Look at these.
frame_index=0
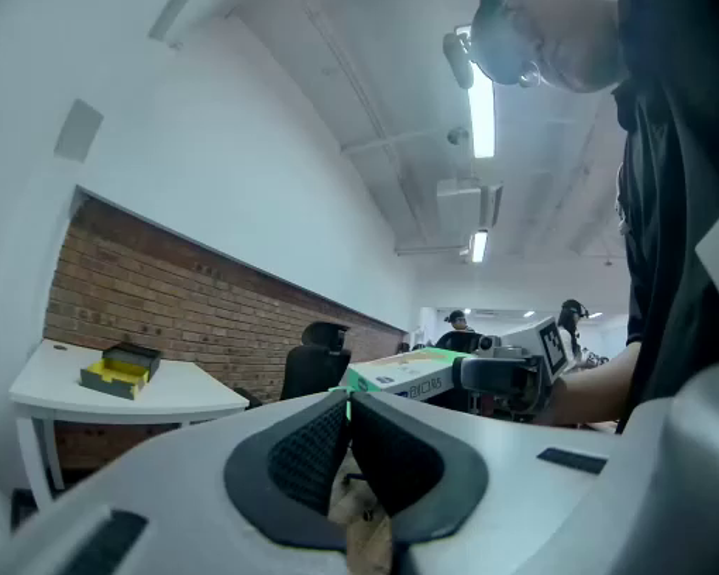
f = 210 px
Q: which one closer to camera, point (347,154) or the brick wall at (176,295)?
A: brick wall at (176,295)
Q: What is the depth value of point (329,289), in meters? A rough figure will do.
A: 2.0
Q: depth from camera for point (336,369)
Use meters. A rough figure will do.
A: 1.2
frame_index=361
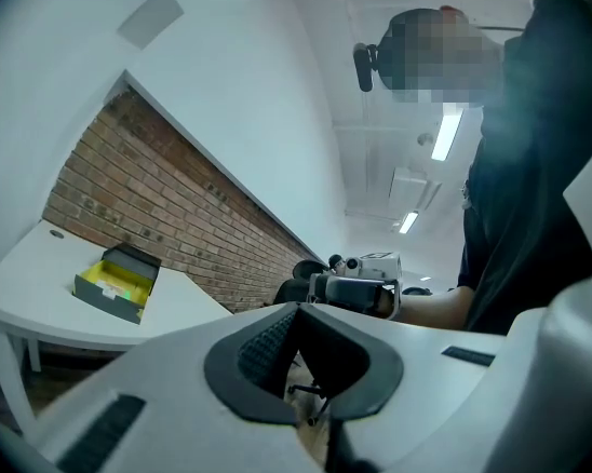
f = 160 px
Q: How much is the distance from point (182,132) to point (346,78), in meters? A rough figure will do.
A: 1.9
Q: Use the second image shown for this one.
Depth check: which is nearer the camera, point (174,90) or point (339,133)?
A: point (174,90)
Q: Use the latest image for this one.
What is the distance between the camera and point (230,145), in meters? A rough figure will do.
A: 0.8
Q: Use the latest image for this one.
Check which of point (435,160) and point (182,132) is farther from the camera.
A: point (435,160)
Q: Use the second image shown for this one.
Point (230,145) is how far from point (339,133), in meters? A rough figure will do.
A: 2.0
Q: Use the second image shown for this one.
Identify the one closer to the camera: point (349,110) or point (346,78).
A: point (346,78)
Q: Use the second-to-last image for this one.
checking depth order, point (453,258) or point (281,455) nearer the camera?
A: point (281,455)
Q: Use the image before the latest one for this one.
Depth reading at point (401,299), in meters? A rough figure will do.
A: 4.2
